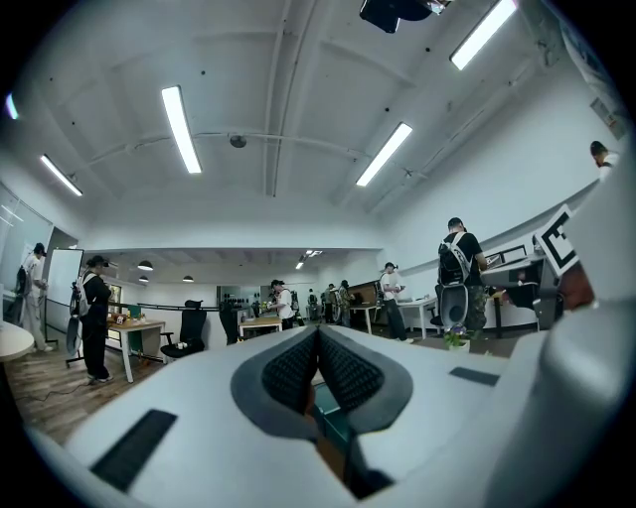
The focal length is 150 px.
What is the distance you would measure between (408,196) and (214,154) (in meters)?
3.985

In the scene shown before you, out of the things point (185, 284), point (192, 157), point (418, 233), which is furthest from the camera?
point (185, 284)

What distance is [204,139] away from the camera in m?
1.722

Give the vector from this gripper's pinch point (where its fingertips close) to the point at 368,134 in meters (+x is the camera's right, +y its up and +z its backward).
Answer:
(0.821, 1.980, -1.867)

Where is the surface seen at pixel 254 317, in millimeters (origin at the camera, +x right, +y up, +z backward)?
(-1682, -1737, -3736)

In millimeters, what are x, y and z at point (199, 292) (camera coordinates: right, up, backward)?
(-4455, -1477, -4752)

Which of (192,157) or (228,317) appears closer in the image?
(192,157)

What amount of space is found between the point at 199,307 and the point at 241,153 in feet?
8.786

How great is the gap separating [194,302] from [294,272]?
373.2cm

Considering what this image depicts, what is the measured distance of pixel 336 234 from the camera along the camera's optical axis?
3.329 m

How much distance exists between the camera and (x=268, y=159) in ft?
7.575

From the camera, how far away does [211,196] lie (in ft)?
8.910

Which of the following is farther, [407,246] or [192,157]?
[407,246]

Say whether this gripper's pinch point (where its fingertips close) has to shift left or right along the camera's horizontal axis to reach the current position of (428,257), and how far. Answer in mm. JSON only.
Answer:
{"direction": "right", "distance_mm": 2230}

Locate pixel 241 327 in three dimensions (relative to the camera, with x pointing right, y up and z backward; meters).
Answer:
(-1.303, -1.304, -2.303)

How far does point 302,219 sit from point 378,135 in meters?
2.154

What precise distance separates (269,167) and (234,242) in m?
1.565

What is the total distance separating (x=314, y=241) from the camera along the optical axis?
3.125 m

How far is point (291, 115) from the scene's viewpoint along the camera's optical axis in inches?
62.45

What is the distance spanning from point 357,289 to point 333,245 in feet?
9.359

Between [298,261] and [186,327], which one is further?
[298,261]

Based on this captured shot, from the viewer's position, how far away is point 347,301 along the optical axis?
14.491 ft

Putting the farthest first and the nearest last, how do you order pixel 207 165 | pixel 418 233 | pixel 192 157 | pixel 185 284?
pixel 185 284
pixel 418 233
pixel 207 165
pixel 192 157

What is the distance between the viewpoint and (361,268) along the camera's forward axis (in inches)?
200.61

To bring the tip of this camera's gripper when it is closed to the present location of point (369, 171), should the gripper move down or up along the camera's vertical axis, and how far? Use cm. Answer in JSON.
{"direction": "up", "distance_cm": 131.4}

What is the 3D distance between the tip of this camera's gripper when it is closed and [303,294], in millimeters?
5506

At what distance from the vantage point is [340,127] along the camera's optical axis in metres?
1.890
